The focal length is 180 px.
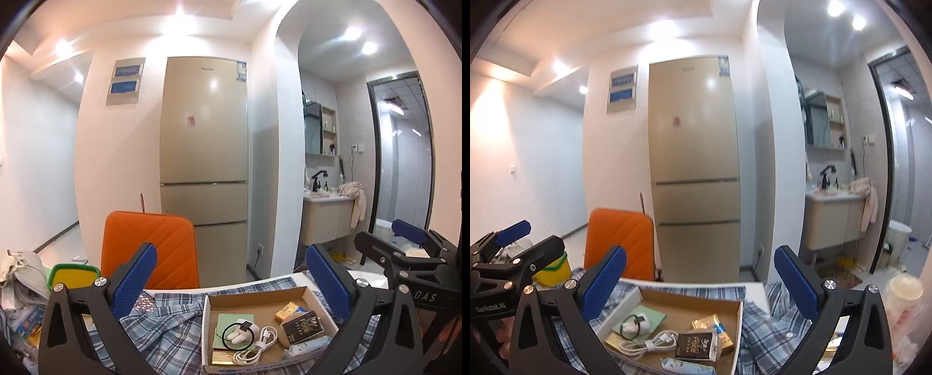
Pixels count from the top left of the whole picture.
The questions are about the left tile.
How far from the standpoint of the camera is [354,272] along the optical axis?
1.447ft

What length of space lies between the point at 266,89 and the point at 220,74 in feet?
1.656

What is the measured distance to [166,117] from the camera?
0.878 meters

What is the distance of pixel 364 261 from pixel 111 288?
7.546ft

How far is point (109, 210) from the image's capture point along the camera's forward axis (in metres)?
1.290

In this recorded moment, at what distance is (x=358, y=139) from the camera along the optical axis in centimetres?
159.6

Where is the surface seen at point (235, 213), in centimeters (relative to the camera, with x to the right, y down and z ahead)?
(3.0, 12.8, 105.9)

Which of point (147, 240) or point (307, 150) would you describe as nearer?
point (147, 240)

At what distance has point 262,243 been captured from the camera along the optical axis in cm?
144.3

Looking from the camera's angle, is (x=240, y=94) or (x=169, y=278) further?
(x=240, y=94)

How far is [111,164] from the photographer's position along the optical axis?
1.248 metres

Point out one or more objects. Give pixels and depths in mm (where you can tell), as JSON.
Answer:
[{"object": "shallow cardboard box", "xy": [253, 300], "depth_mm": 348}, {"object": "white cable", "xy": [260, 345]}, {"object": "tall fridge", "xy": [204, 138], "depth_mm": 954}, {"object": "black packet", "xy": [302, 326], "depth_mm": 225}, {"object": "blue plaid shirt", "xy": [167, 326], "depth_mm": 264}]

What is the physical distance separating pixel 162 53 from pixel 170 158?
1201 millimetres

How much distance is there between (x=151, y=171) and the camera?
135.9cm

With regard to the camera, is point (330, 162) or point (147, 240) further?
point (330, 162)

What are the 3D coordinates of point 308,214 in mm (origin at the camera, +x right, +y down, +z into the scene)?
(656, 186, 1379)

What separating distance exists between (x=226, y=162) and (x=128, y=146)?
2.941 feet

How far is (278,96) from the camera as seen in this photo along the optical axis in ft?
3.689
